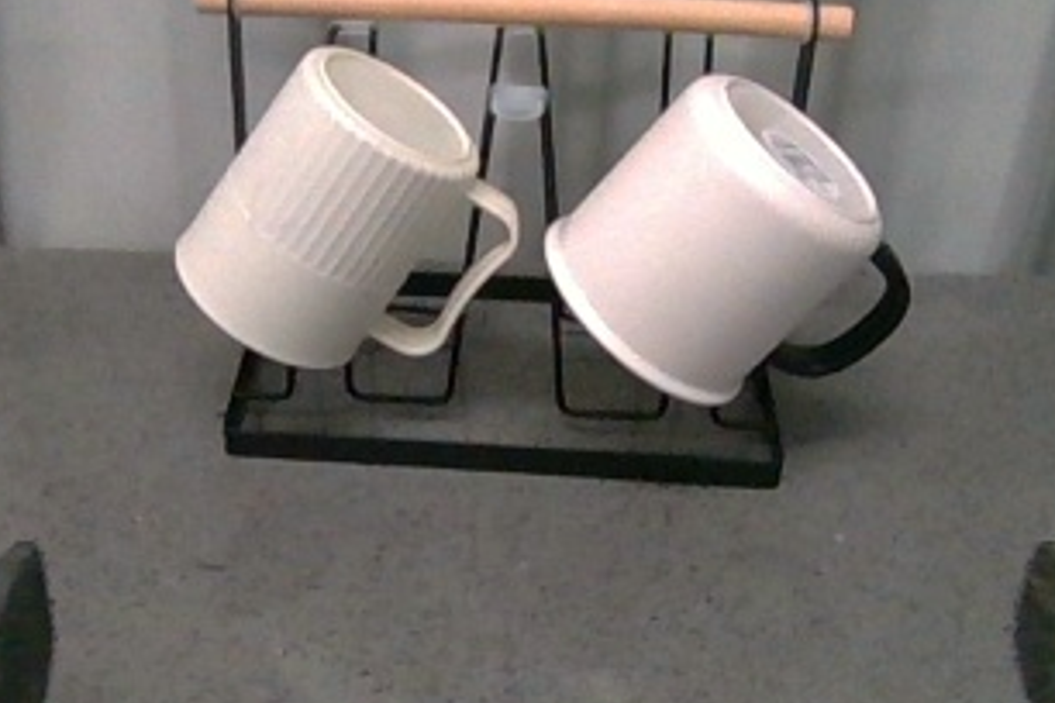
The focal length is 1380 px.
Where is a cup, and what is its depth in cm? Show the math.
Location: (349, 177)
Edges: (268, 357), (442, 104)
Apparent size = sqrt((442 - 268)^2 + (357 - 104)^2) = 307 px
Physical size: about 11.7 cm
Depth = focal length * physical size / apparent size = 1380 * 11.7 / 307 = 52.6 cm
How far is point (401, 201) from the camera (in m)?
0.486
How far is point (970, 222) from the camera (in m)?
0.693
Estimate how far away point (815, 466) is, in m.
0.556
